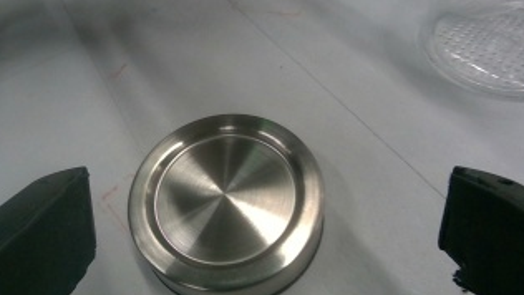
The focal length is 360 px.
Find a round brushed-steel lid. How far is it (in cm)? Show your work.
Location: (228, 196)
Edges: (130, 209), (322, 209)
Apparent span = 322 - 130 = 192 px
Real span ~ 6.8 cm
Depth = focal length * real span / apparent span = 360 * 6.8 / 192 = 12.8 cm
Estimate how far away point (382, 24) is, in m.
0.197
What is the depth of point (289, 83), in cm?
18.1
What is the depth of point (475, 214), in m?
0.078
